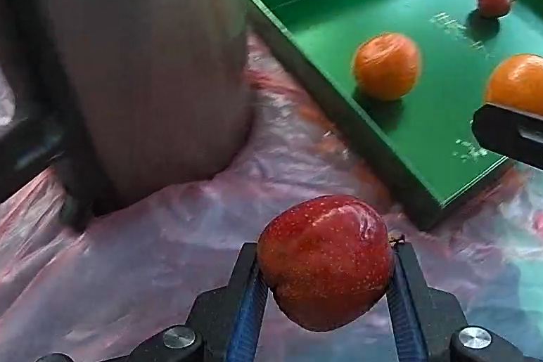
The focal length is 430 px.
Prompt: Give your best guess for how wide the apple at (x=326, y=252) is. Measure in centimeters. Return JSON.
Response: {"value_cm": 3.3}

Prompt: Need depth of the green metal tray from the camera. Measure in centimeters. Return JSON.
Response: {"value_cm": 34.3}

